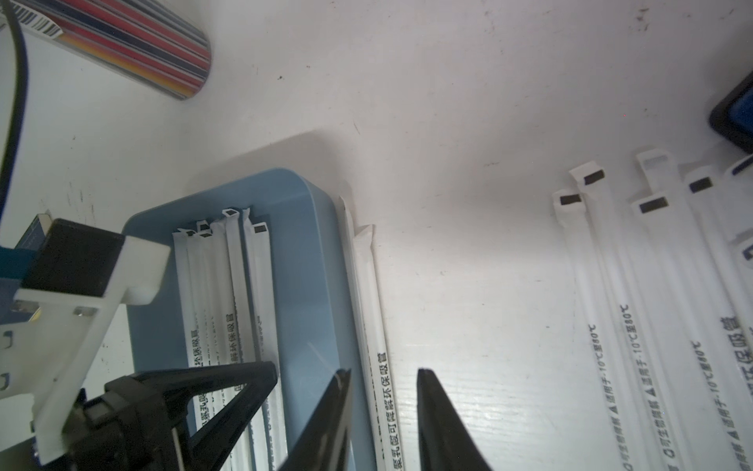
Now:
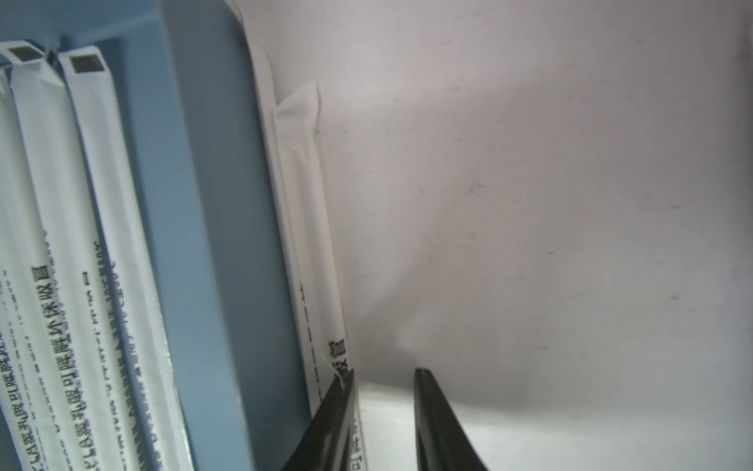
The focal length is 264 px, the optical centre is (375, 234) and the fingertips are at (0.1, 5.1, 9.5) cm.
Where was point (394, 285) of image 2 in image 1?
[407, 323]
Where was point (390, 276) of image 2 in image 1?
[405, 318]
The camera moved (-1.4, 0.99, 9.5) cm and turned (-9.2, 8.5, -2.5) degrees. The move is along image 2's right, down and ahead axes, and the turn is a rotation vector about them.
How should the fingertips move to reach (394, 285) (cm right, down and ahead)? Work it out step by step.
Same point in image 1: (407, 323)
Lens distortion: small
Corrected for the turn = (407, 323) rotated by (9.2, -8.5, 2.5) degrees = (364, 278)
Shift in x = 364 - 394 = -30 px
Pixels from centre = 364 - 375 = -11 px
Depth = (focal length * move right - pixels from centre * move ahead) / shift = (264 * (-1.4) - (-11) * 9.5) / (-30) = (-369.6 - (-104.5)) / (-30) = -265.1 / (-30) = 8.8 cm
Right of the camera = (x - centre x) * depth / focal length = (394 - 375) * 8.8 / 264 = 0.6 cm
Down from the camera = (y - centre y) * depth / focal length = (285 - 234) * 8.8 / 264 = 1.7 cm
Offset = (right, down, depth) - fingertips = (0.6, 1.7, 8.8) - (0.1, 5.1, 9.5) = (0.5, -3.4, -0.7) cm
Would the fingertips close on that exact spot? no
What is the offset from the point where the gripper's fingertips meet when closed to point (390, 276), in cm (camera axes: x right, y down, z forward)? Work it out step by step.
Same point in image 1: (405, 318)
Lens distortion: small
Corrected for the turn = (405, 318) rotated by (9.2, -8.5, 2.5) degrees = (363, 273)
Shift in x = 363 - 390 = -27 px
Pixels from centre = 363 - 375 = -12 px
Depth = (focal length * move right - pixels from centre * move ahead) / shift = (264 * (-1.4) - (-12) * 9.5) / (-27) = (-369.6 - (-114)) / (-27) = -255.6 / (-27) = 9.5 cm
Right of the camera = (x - centre x) * depth / focal length = (390 - 375) * 9.5 / 264 = 0.5 cm
Down from the camera = (y - centre y) * depth / focal length = (276 - 234) * 9.5 / 264 = 1.5 cm
Offset = (right, down, depth) - fingertips = (0.5, 1.5, 9.5) - (0.1, 5.1, 9.5) = (0.4, -3.6, 0.0) cm
Would the fingertips close on that exact spot? no
